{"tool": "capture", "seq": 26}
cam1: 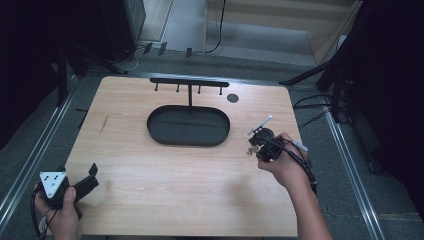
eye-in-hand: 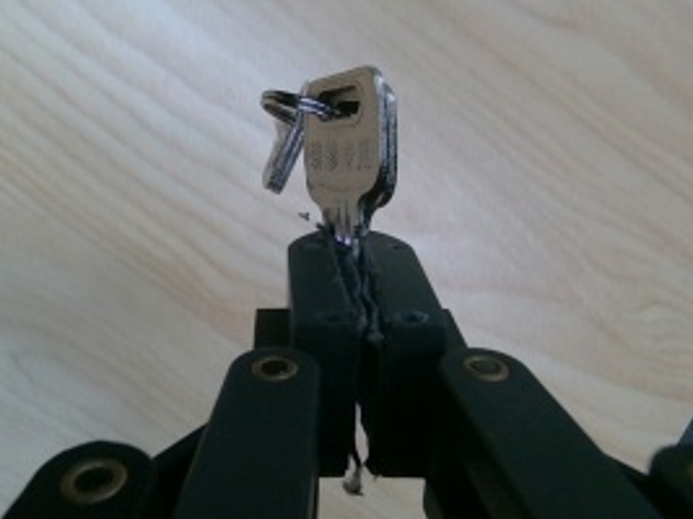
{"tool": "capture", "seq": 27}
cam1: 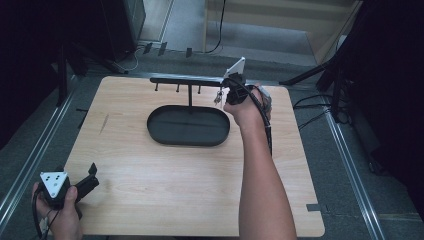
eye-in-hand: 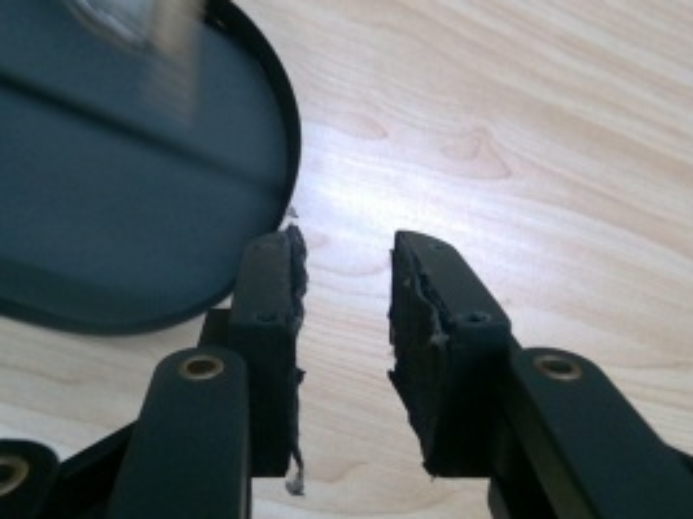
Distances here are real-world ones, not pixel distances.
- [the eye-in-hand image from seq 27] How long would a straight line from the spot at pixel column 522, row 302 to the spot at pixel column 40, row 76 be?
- roughly 249 mm
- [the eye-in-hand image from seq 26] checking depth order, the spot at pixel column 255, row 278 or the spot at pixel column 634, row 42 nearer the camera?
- Pretty sure it's the spot at pixel column 255, row 278.
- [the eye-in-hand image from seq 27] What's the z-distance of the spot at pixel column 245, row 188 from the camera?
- Looks like 254 mm.
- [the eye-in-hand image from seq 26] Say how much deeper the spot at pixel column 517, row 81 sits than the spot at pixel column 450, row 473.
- About 155 mm.
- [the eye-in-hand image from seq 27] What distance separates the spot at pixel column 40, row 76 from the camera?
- About 230 mm from the camera.
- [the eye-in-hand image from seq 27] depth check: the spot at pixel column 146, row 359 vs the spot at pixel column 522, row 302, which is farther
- The farther one is the spot at pixel column 522, row 302.
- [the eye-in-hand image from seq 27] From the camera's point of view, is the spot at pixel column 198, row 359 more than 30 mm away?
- yes
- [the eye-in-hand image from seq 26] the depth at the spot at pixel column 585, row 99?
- Estimated at 240 mm.
